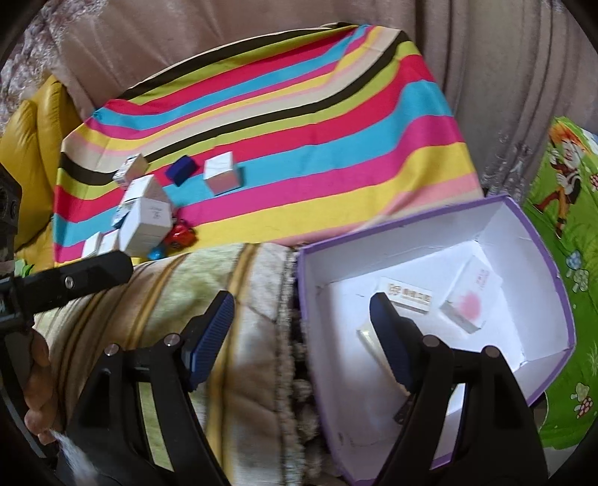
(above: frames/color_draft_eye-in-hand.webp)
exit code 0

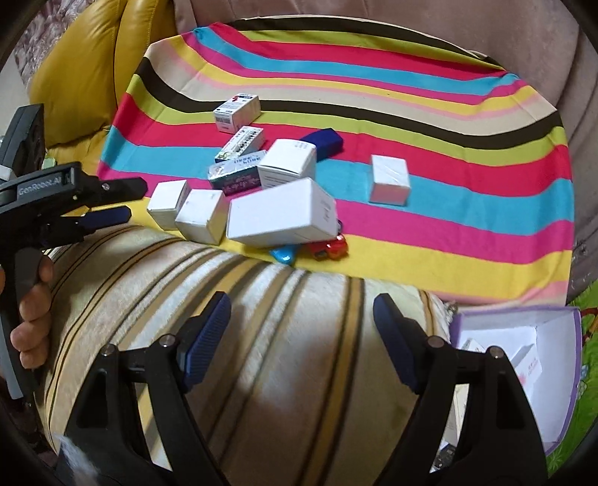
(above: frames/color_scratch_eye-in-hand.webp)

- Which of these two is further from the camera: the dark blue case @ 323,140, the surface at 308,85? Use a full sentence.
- Out of the dark blue case @ 323,140 and the surface at 308,85, the one further from the camera is the surface at 308,85.
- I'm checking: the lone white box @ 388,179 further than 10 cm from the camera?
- yes
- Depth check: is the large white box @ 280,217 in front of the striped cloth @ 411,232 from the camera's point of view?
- yes
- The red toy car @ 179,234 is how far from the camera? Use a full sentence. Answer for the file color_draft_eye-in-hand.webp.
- In camera coordinates, the red toy car @ 179,234 has a depth of 23.1 cm.
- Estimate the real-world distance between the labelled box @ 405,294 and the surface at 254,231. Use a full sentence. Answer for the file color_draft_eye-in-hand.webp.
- A straight line from the labelled box @ 405,294 to the surface at 254,231 would be 20.4 cm long.
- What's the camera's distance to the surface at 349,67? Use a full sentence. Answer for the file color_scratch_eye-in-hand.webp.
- The estimated depth of the surface at 349,67 from the camera is 45.5 cm.
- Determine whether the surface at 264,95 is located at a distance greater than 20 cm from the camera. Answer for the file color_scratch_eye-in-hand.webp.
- yes
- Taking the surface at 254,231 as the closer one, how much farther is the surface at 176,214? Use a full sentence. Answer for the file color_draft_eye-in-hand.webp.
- The distance from the camera to the surface at 176,214 exceeds that to the surface at 254,231 by 3.9 cm.
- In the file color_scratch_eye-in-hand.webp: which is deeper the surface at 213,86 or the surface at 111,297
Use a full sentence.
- Out of the surface at 213,86 and the surface at 111,297, the one further from the camera is the surface at 213,86.
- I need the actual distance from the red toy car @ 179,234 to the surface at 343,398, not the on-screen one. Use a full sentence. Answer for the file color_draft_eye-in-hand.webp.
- The segment joining the red toy car @ 179,234 and the surface at 343,398 has a length of 27.2 cm.
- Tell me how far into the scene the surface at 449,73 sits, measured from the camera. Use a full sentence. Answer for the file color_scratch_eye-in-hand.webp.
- The surface at 449,73 has a depth from the camera of 39.1 cm.
